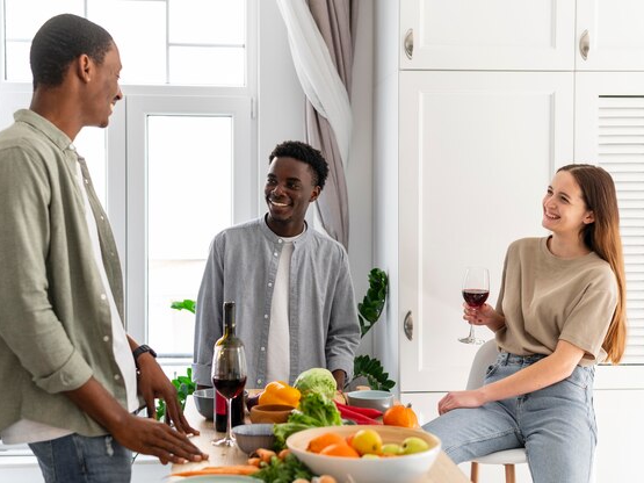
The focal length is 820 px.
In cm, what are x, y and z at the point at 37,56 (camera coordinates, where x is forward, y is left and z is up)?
(164, 57, 37)

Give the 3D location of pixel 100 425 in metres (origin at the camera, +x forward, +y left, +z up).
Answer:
(1.56, 0.42, -0.35)

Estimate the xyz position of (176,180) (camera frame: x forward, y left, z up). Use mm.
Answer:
(3775, 668, 281)

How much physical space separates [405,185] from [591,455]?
1.16 metres

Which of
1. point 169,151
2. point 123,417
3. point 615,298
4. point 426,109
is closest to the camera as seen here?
point 123,417

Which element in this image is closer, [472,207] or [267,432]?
[267,432]

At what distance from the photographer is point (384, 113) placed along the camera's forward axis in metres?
3.40

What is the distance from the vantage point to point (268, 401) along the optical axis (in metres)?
1.85

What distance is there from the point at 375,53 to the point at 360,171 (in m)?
0.52

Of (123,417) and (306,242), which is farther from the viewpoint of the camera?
(306,242)

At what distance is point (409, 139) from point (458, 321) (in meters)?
0.71

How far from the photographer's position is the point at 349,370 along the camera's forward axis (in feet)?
9.25

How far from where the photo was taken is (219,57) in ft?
12.4

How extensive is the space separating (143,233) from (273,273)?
1110 millimetres

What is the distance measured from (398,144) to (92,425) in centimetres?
184

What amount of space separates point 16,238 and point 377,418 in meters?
0.90

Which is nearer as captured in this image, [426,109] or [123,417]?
[123,417]

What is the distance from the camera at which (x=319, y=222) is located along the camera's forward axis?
360cm

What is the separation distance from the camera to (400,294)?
122 inches

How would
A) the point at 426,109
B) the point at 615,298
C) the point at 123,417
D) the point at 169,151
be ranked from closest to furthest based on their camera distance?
the point at 123,417 < the point at 615,298 < the point at 426,109 < the point at 169,151

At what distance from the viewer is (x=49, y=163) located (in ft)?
5.02

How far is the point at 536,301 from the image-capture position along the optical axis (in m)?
2.63

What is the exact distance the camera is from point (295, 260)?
2.82 meters
